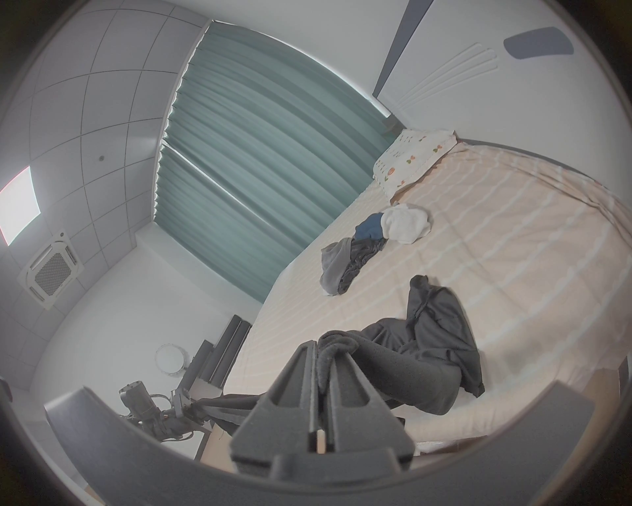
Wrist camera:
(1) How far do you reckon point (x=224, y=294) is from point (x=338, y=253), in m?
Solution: 2.85 m
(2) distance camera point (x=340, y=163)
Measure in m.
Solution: 1.53 m
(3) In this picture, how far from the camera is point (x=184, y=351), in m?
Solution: 2.07 m
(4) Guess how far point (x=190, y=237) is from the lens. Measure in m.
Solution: 2.51 m
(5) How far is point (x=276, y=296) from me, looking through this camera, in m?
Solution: 1.48 m
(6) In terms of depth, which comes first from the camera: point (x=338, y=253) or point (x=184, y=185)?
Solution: point (x=338, y=253)
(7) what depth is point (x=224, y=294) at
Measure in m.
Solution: 2.80 m
